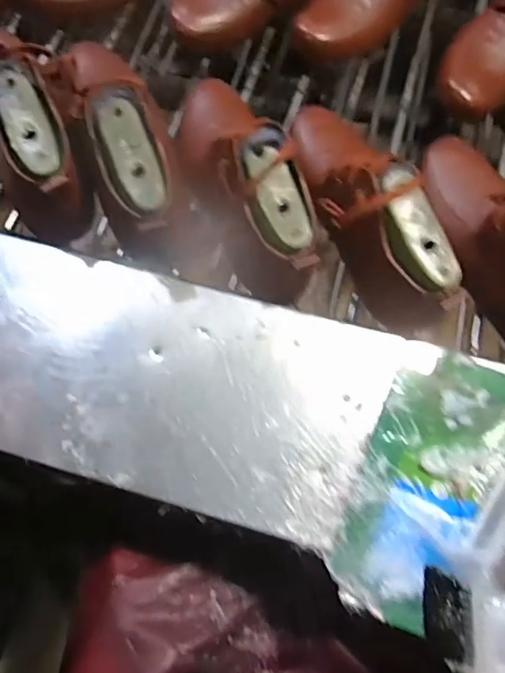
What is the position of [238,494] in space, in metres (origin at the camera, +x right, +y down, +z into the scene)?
(-0.013, 0.141, 0.446)

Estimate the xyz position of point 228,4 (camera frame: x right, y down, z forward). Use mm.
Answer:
(-29, -401, 645)

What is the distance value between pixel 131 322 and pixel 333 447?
0.749ft

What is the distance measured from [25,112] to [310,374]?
0.365 m

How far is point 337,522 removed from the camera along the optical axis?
1.420 ft

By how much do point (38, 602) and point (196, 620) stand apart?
700 mm

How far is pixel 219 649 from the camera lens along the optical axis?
488 millimetres

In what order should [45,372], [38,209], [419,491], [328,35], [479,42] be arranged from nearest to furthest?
[419,491], [45,372], [38,209], [479,42], [328,35]

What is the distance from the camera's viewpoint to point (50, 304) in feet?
1.675

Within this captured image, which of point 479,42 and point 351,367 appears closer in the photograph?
point 351,367

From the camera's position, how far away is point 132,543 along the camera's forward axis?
113.2 cm

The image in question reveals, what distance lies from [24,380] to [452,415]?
39.8 centimetres

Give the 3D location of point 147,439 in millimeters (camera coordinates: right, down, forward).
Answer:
(-96, 96, 463)

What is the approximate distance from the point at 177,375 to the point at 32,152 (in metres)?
0.249

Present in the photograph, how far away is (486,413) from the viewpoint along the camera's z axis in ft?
1.513

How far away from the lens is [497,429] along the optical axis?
0.453 meters

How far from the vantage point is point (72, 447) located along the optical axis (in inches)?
18.05

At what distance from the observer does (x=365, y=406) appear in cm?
46.5

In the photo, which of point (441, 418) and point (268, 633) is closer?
point (441, 418)

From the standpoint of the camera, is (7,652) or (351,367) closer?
(351,367)

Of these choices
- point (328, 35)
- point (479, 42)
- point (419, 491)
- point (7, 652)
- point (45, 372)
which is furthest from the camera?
point (7, 652)

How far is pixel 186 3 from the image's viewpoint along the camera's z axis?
2.110 ft

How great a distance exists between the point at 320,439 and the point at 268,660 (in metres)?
0.246
